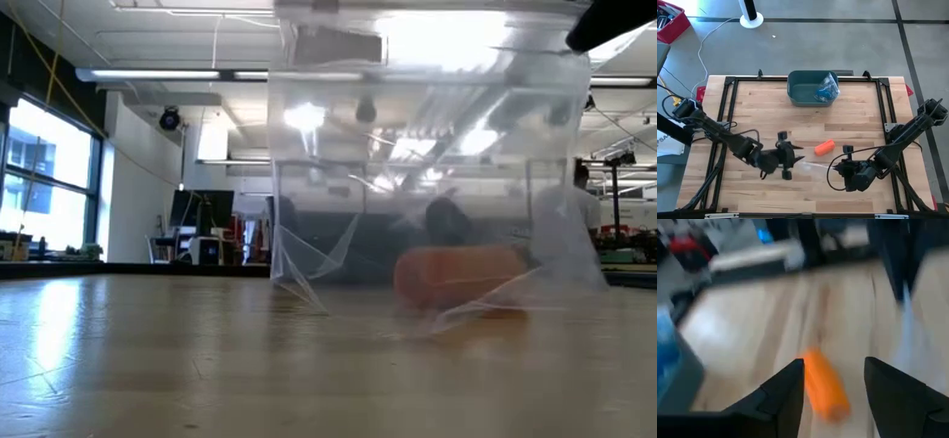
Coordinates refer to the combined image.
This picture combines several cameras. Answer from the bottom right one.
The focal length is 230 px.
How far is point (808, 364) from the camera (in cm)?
35.3
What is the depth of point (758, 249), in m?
0.763
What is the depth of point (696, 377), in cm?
42.7
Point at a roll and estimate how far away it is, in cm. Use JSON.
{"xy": [824, 386], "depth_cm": 32.0}
